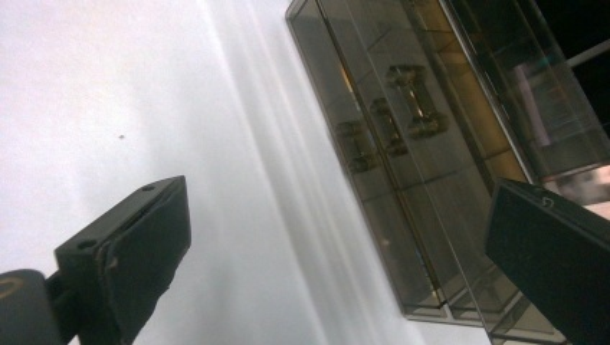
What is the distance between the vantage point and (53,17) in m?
0.159

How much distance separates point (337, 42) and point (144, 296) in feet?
0.596

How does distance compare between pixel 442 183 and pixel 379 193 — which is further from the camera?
pixel 379 193

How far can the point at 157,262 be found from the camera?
0.075 m

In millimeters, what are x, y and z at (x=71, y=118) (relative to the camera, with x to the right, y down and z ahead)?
(-112, -26, 149)

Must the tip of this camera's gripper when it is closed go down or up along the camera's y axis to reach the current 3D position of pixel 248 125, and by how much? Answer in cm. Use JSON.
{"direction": "up", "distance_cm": 3.5}

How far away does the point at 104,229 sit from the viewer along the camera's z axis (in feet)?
0.208

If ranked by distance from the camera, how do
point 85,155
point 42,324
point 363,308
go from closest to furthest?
point 42,324
point 85,155
point 363,308

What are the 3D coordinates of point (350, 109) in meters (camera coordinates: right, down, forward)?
(0.030, -0.041, 0.205)

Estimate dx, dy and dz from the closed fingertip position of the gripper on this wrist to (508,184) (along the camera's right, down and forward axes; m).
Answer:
(0.045, -0.003, -0.030)

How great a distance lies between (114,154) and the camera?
153mm

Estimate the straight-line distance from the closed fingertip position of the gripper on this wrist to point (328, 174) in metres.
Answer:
0.101

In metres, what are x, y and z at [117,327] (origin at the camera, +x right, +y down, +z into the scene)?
(-0.036, 0.030, 0.060)

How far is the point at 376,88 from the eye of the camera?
18.4cm

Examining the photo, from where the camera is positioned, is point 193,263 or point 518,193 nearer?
point 518,193

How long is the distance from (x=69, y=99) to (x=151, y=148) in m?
0.043

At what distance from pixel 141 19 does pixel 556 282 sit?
0.221 metres

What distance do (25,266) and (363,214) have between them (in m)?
0.177

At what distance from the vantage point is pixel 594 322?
6.2 centimetres

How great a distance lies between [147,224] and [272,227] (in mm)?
113

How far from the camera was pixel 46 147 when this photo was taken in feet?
0.460

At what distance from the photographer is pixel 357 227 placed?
211mm

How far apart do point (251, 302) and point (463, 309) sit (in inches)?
4.51

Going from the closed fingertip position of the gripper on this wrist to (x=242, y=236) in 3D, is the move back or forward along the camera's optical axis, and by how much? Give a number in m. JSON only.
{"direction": "forward", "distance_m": 0.059}

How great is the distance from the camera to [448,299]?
17.5 cm

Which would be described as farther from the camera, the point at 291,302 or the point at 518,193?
the point at 291,302

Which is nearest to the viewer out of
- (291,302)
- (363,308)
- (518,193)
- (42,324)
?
(42,324)
